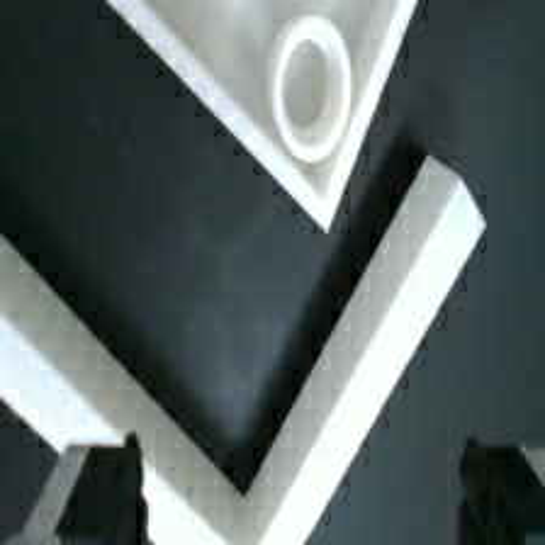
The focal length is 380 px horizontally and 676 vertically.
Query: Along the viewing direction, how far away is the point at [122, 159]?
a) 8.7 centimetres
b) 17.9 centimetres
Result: b
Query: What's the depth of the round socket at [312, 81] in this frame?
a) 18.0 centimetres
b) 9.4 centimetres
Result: a
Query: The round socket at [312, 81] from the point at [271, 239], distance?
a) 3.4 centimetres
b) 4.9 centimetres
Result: b
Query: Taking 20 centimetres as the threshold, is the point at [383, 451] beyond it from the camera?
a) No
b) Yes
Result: b
